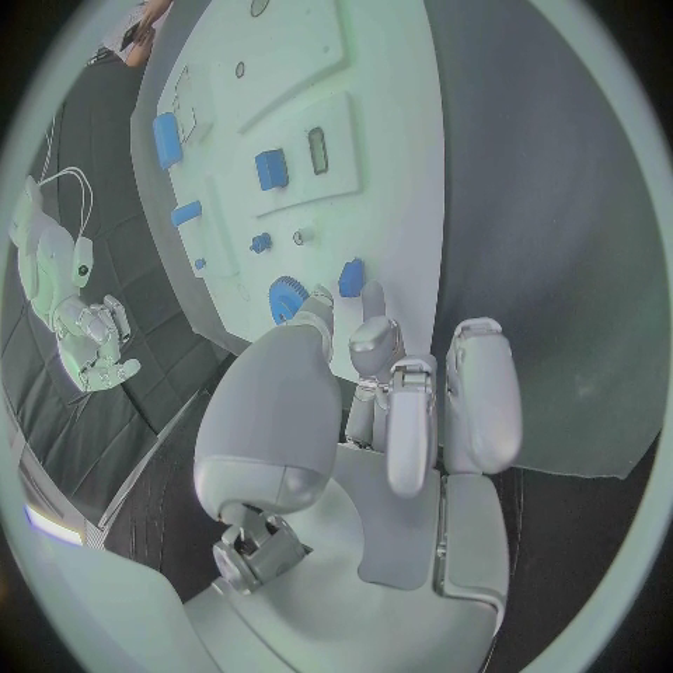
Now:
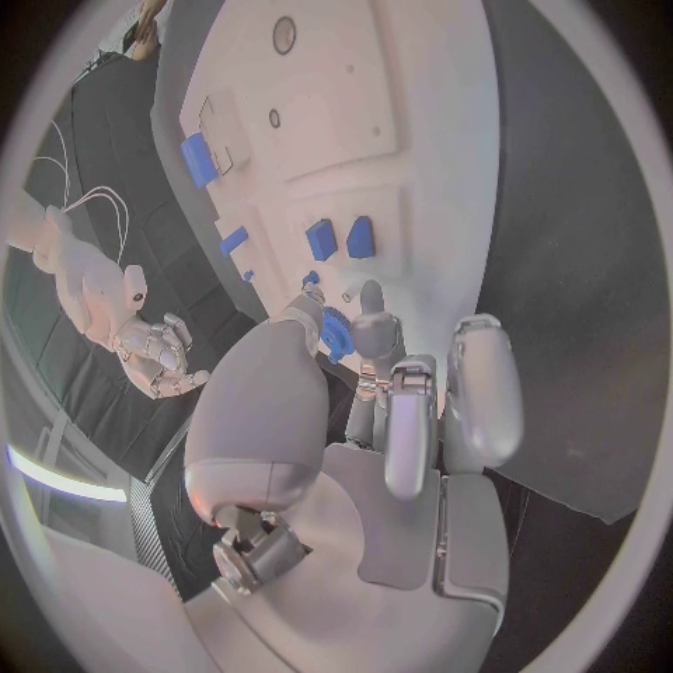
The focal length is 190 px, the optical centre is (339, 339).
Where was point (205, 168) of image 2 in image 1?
[170, 143]
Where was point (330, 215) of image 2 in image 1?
[281, 143]
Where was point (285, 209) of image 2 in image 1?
[239, 162]
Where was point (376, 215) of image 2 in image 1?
[326, 123]
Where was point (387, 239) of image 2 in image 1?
[338, 144]
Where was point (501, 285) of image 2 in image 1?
[465, 172]
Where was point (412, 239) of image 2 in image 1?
[364, 142]
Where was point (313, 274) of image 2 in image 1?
[263, 233]
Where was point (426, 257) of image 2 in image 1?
[380, 157]
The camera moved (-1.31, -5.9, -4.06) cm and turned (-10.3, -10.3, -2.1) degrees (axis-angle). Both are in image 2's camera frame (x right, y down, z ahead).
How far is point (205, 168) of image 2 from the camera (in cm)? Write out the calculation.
Match in image 1: (170, 143)
Lens distortion: too large to triangulate
Estimated depth ≈ 18.1 cm
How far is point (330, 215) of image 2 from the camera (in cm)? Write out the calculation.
Match in image 1: (281, 143)
Lens distortion: too large to triangulate
Estimated depth ≈ 13.3 cm
